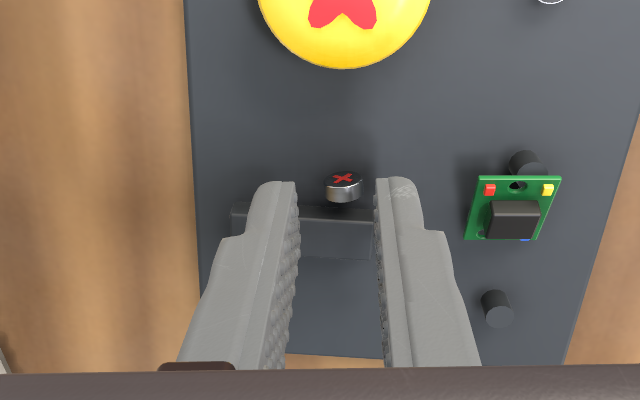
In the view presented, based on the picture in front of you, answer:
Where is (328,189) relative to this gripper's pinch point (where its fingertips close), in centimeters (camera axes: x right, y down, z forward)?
(-0.2, -0.6, 1.0)

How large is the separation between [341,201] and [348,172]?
1.1 cm

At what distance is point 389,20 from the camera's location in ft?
0.468

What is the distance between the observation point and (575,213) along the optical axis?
0.606 feet

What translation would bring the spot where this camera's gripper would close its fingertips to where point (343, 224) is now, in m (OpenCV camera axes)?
(0.002, 0.004, 0.016)

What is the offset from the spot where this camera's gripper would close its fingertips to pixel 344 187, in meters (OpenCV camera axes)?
(0.002, -0.007, 0.007)

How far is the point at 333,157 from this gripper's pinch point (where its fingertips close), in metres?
0.022

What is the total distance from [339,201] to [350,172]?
0.037ft

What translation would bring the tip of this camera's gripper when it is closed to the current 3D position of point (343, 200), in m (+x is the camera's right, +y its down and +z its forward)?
(0.002, -0.003, 0.009)

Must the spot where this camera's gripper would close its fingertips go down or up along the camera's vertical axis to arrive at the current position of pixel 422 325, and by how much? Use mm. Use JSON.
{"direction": "down", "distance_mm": 18}

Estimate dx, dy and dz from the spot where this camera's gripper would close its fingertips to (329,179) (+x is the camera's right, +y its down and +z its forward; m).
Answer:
(-0.002, -0.009, 0.013)

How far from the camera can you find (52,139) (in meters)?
0.186

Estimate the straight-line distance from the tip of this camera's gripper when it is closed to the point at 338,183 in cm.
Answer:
1.3

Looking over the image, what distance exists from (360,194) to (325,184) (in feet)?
0.035

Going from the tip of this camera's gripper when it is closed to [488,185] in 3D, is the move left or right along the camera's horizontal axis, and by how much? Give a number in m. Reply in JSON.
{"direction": "right", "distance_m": 0.043}

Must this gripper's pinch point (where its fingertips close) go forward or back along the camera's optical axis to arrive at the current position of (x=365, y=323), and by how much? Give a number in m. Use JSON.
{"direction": "forward", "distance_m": 0.044}

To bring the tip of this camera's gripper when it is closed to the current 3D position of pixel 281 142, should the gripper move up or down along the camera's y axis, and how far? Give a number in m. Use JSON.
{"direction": "up", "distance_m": 0.020}

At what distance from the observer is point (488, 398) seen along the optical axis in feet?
0.231

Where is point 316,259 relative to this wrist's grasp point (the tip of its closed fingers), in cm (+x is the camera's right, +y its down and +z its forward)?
(-0.6, 1.6, 3.2)

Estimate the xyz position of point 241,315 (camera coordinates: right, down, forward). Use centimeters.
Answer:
(-1.4, 2.1, 10.7)
